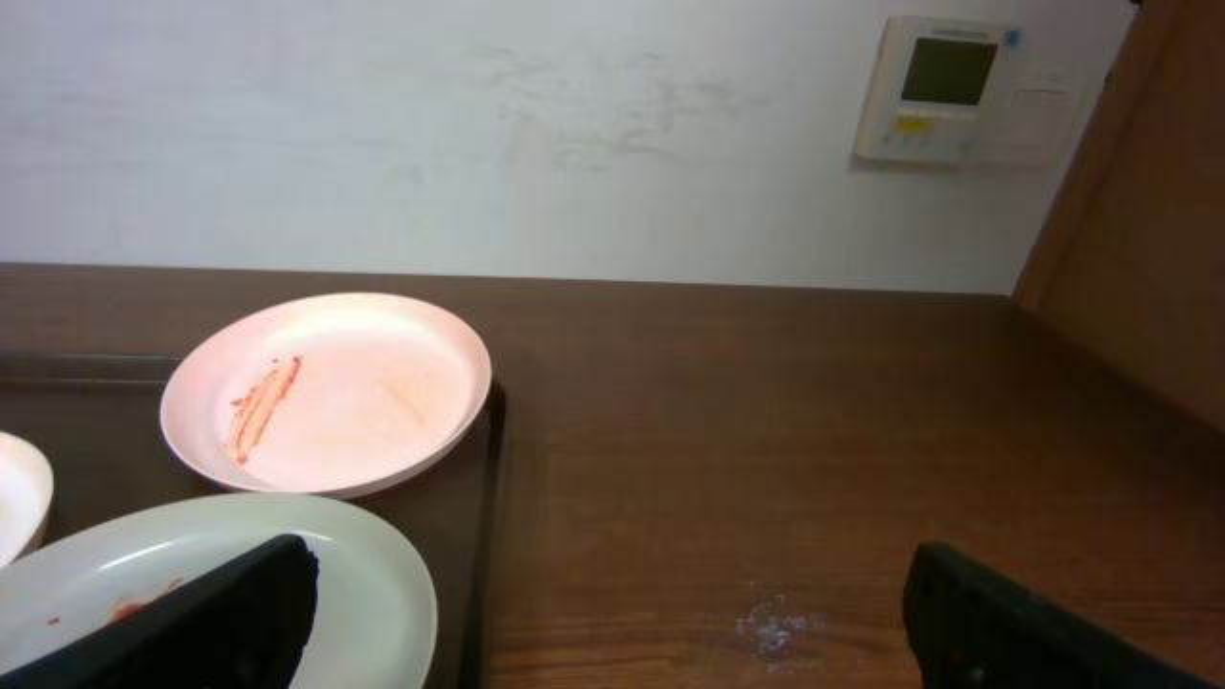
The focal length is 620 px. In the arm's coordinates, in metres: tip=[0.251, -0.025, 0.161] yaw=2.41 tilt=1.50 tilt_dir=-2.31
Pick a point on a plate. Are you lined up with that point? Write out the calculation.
Plate: at (326, 399)
Where the gripper would land, going straight down: below the image
Error right in the image ~ -0.170 m
Error up in the image ~ 0.261 m
Image right, in the arm's axes = (cos(yaw), sin(yaw)) = (cos(2.41), sin(2.41)) = (-0.744, 0.668)
Image up, in the arm's axes = (-sin(yaw), cos(yaw)) = (-0.668, -0.744)
Move = error right * image right + error up * image up = -0.170 * (-0.744, 0.668) + 0.261 * (-0.668, -0.744) = (-0.048, -0.308) m
Target = tip + move = (0.251, -0.025) + (-0.048, -0.308) = (0.203, -0.333) m
Length of the move = sqrt((-0.048)**2 + (-0.308)**2) = 0.312 m
Lined up (within 0.02 m)? 0.312 >= 0.02, so no
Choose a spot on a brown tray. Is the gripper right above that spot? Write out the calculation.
Brown tray: at (79, 399)
Where the gripper would land, going straight down: below the image
Error right in the image ~ -0.327 m
Error up in the image ~ 0.258 m
Image right, in the arm's axes = (cos(yaw), sin(yaw)) = (cos(2.41), sin(2.41)) = (-0.744, 0.668)
Image up, in the arm's axes = (-sin(yaw), cos(yaw)) = (-0.668, -0.744)
Move = error right * image right + error up * image up = -0.327 * (-0.744, 0.668) + 0.258 * (-0.668, -0.744) = (0.071, -0.410) m
Target = tip + move = (0.251, -0.025) + (0.071, -0.410) = (0.322, -0.435) m
Length of the move = sqrt(0.071**2 + (-0.410)**2) = 0.416 m
Lined up (within 0.02 m)? 0.416 >= 0.02, so no
